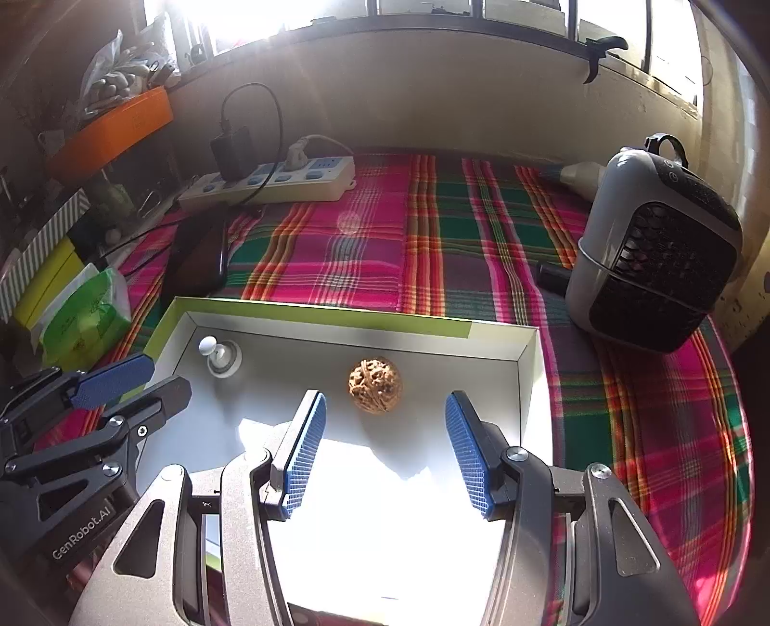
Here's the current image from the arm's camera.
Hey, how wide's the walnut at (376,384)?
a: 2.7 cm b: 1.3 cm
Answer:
a
